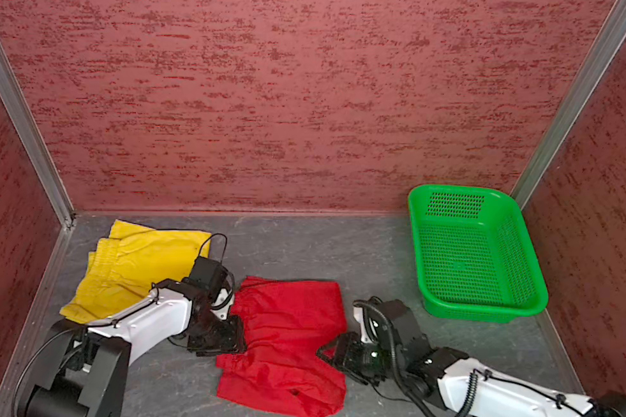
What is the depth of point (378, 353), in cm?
75.5
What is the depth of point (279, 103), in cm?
101.0
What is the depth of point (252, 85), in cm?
97.7
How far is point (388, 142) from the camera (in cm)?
109.0
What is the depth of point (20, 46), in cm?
92.9
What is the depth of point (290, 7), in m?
0.86
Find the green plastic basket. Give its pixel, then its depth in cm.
(474, 254), 115.2 cm
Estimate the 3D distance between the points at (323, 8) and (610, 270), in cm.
75.3
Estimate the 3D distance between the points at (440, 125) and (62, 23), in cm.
82.3
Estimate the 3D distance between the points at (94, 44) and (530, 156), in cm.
102.1
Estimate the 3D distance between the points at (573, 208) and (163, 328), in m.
0.94
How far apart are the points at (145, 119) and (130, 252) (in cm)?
30.9
